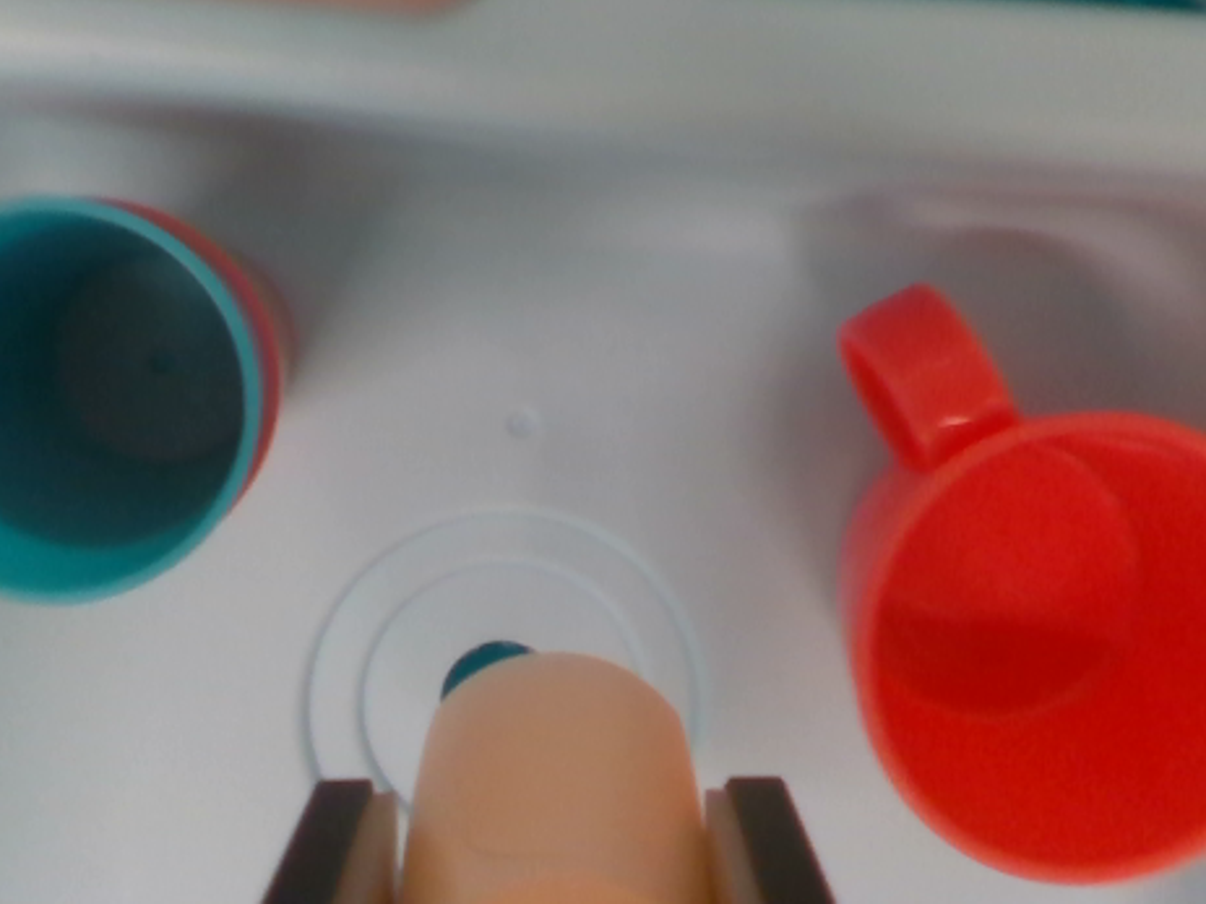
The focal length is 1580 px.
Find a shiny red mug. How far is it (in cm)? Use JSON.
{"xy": [1092, 597], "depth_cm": 23.4}
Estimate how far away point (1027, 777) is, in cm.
21.7
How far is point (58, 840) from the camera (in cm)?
23.8
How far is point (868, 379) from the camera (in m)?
0.207
